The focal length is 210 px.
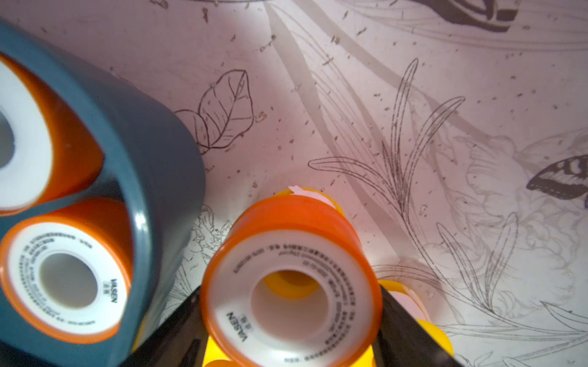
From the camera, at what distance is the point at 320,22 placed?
0.331ft

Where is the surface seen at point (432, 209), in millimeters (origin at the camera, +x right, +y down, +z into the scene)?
(83, 15, 119)

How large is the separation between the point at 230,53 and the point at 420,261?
15.6 cm

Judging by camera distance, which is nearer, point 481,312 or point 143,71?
point 143,71

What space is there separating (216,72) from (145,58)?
0.04 m

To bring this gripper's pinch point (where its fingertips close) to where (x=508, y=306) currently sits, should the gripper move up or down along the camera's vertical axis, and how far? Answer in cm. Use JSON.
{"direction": "down", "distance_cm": 2.5}

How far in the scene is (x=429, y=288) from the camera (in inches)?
5.15

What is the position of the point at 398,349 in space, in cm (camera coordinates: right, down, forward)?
(3.7, 5.3, 6.9)

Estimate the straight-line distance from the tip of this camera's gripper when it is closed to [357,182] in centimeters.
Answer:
6.7

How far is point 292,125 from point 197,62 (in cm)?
5.7

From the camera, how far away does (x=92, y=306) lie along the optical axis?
0.10 m

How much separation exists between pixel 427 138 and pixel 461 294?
0.10 m

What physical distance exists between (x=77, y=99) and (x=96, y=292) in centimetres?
9.1

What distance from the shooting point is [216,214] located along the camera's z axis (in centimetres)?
12.5

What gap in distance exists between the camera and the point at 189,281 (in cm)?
13.5

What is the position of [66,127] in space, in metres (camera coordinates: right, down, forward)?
(-0.101, -0.022, 0.093)

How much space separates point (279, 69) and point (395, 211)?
98mm

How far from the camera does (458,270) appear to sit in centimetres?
12.7

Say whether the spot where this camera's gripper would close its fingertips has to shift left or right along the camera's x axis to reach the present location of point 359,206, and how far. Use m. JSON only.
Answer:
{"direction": "right", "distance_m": 0.040}

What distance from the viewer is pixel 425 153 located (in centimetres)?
11.3

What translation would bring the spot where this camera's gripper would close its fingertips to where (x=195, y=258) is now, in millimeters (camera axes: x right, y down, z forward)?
(-60, -4, 36)

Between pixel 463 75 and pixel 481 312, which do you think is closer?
pixel 463 75

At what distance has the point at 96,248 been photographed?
0.09 meters

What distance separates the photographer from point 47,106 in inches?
3.45
